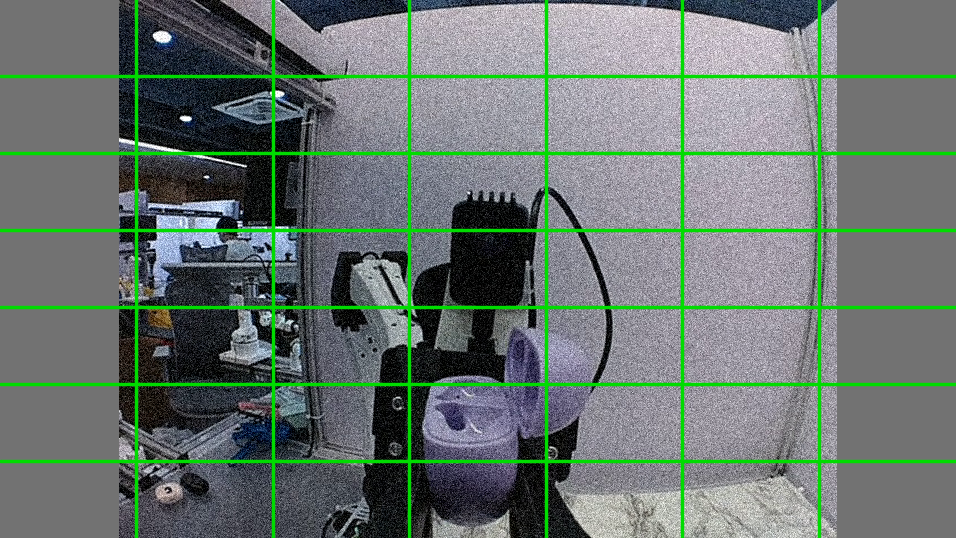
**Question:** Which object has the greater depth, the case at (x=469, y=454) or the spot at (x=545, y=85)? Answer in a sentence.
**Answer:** Of the case at (x=469, y=454) and the spot at (x=545, y=85), the more remote from the camera is the spot at (x=545, y=85).

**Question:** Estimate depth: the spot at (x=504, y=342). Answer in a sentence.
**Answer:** Measured from the camera, the spot at (x=504, y=342) is 19.8 centimetres away.

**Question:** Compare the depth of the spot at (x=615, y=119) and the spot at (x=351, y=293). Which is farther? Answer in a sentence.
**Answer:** Comparing the spot at (x=615, y=119) with the spot at (x=351, y=293), the object at greater depth is the spot at (x=615, y=119).

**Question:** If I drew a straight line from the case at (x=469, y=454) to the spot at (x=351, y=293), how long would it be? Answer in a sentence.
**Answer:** The distance from the case at (x=469, y=454) to the spot at (x=351, y=293) is 43.1 centimetres.

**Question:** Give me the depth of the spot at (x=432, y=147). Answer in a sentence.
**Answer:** The spot at (x=432, y=147) appears at a camera distance of 67.4 centimetres.

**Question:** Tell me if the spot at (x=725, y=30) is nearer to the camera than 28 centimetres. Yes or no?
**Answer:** no

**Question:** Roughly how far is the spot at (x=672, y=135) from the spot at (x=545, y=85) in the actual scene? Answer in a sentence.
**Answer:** Taking depth into account, the spot at (x=672, y=135) and the spot at (x=545, y=85) are 24.4 centimetres apart.

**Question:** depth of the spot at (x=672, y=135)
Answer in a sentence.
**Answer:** Seen from the camera, the spot at (x=672, y=135) lies at a depth of 59.5 centimetres.

